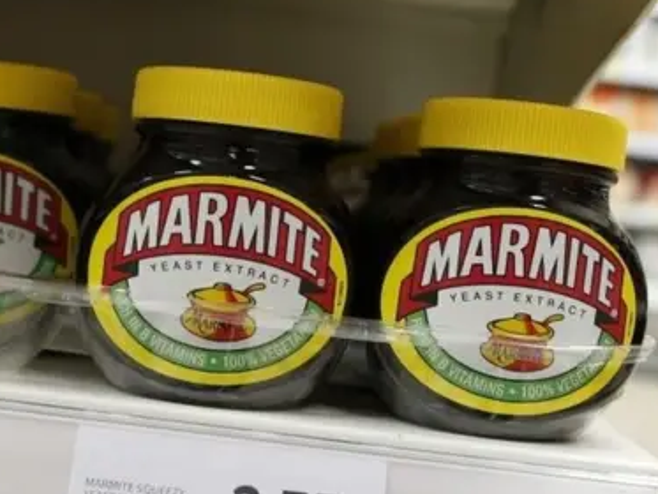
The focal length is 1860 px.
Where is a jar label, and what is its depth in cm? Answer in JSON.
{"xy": [216, 281], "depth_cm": 51.2}
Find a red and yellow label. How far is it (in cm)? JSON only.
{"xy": [510, 311], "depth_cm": 52.0}
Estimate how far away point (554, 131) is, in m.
0.518
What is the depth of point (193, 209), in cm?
51.2
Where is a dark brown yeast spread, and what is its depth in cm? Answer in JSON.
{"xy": [512, 276], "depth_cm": 51.9}
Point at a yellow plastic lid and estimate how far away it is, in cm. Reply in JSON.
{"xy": [239, 99], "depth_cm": 51.0}
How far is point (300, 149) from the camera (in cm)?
53.0
